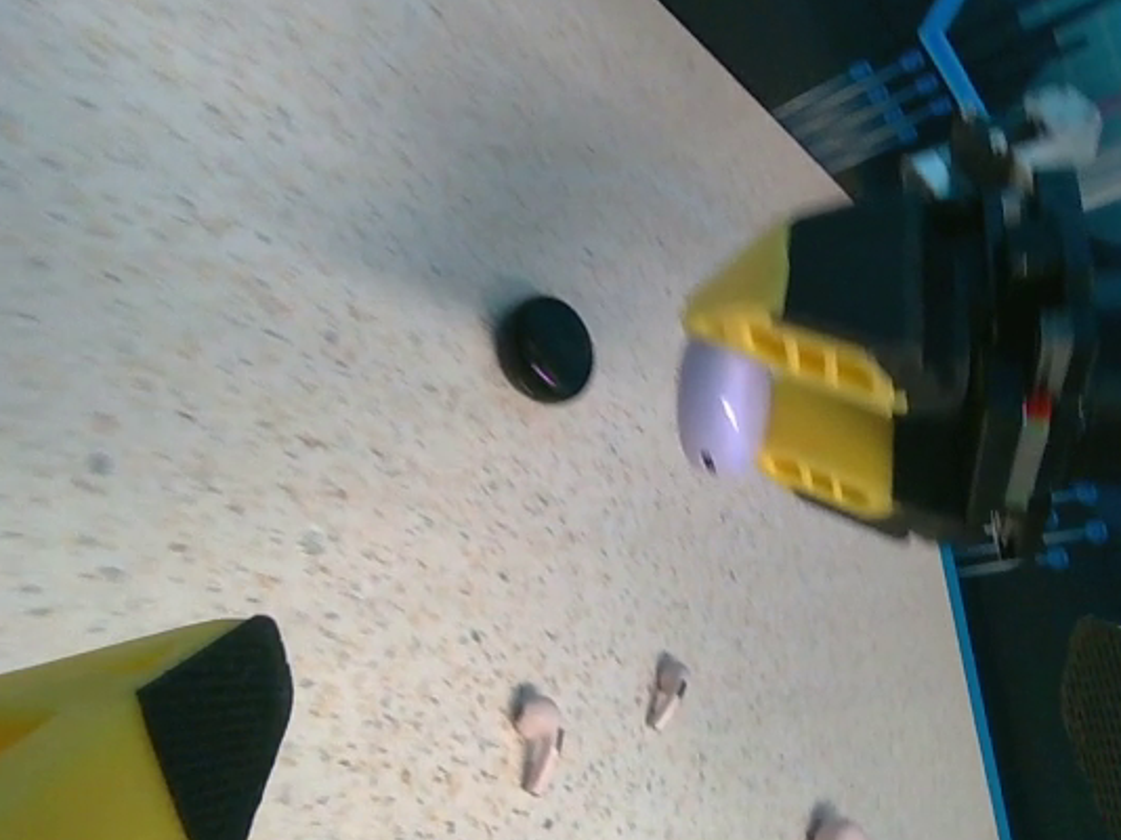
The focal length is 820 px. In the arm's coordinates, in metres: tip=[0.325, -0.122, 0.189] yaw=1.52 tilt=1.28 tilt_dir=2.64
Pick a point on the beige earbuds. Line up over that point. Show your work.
Beige earbuds: pixel (538, 736)
Where the gripper would land: (17, 764)
Offset right in the picture ≈ 0.159 m
Offset up in the picture ≈ 0.026 m
Picture right, in the arm's axes = (cos(yaw), sin(yaw)) = (cos(1.52), sin(1.52)) = (0.051, 0.999)
Picture up, in the arm's axes = (-sin(yaw), cos(yaw)) = (-0.999, 0.051)
Move = offset right × picture right + offset up × picture up = 0.159 × (0.051, 0.999) + 0.026 × (-0.999, 0.051) = (-0.018, 0.160) m
Goal = tip + move = (0.325, -0.122) + (-0.018, 0.160) = (0.307, 0.038) m
Length of the move = √((-0.018)² + 0.160²) = 0.161 m
Already lined up (within 0.02 m)? 0.161 ≥ 0.02, so no
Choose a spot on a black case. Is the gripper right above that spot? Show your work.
Black case: pixel (544, 347)
Where the gripper would land: (17, 764)
Offset right in the picture ≈ 0.123 m
Offset up in the picture ≈ 0.172 m
Picture right, in the arm's axes = (cos(yaw), sin(yaw)) = (cos(1.52), sin(1.52)) = (0.051, 0.999)
Picture up, in the arm's axes = (-sin(yaw), cos(yaw)) = (-0.999, 0.051)
Move = offset right × picture right + offset up × picture up = 0.123 × (0.051, 0.999) + 0.172 × (-0.999, 0.051) = (-0.166, 0.132) m
Goal = tip + move = (0.325, -0.122) + (-0.166, 0.132) = (0.159, 0.010) m
Length of the move = √((-0.166)² + 0.132²) = 0.212 m
Lined up (within 0.02 m)? 0.212 ≥ 0.02, so no
